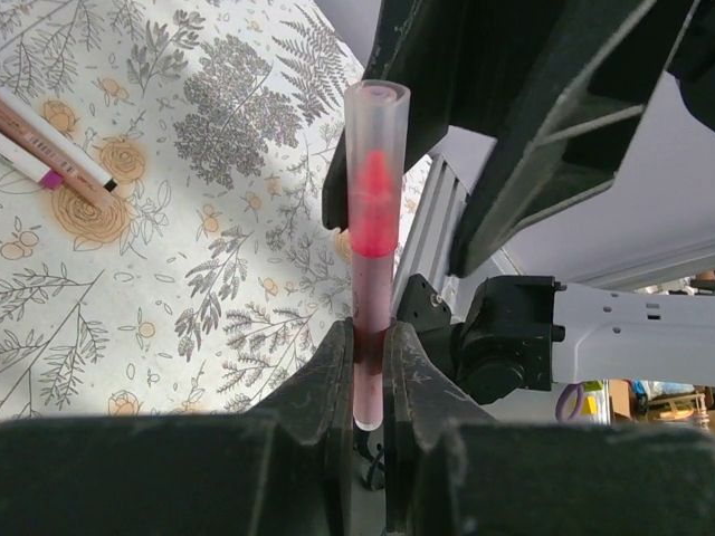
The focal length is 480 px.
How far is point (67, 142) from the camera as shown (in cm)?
27.6

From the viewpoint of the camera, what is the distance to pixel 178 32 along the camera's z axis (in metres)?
0.37

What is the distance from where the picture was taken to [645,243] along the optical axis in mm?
648

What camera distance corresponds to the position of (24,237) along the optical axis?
255 mm

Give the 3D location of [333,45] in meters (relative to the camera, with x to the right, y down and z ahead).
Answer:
(-0.026, -0.245, 0.531)

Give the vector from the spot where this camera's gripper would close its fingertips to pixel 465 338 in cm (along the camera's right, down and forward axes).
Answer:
(7.7, 3.4, 21.3)

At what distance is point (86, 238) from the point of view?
27.8 centimetres

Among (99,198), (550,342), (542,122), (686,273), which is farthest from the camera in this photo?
(686,273)

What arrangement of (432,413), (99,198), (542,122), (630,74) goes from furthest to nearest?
(99,198) → (630,74) → (542,122) → (432,413)

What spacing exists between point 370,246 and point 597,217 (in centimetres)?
62.8

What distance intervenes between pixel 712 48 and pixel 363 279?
16.9 centimetres

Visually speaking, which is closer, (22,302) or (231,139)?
(22,302)

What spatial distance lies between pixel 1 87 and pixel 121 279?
0.379ft

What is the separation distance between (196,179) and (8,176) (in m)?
0.11

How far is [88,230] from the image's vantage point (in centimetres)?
27.9

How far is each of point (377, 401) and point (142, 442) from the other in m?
0.10

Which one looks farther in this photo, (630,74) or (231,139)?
(231,139)

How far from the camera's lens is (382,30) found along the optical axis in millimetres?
115

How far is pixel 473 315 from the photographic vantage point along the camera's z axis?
0.38 m

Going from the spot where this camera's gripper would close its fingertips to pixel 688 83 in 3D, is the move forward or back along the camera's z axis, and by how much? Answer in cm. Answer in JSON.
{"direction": "forward", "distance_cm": 3.6}

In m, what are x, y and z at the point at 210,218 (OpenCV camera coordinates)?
(-0.103, -0.035, 0.343)

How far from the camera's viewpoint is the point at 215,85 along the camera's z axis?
38.4cm

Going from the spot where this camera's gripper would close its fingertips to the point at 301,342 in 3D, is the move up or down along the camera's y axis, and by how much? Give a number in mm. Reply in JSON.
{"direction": "down", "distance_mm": 37}

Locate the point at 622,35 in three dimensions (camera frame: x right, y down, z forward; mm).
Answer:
(57, -50, 100)

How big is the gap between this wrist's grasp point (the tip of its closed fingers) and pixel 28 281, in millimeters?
200

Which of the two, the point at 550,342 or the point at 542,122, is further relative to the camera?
the point at 550,342

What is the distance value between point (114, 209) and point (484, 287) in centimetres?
27.0
